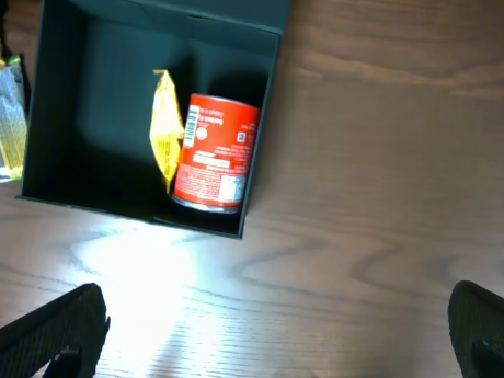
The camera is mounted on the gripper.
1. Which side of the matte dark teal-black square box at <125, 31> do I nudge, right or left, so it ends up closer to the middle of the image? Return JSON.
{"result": "left"}
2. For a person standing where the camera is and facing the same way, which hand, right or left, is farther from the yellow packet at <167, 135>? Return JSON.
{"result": "right"}
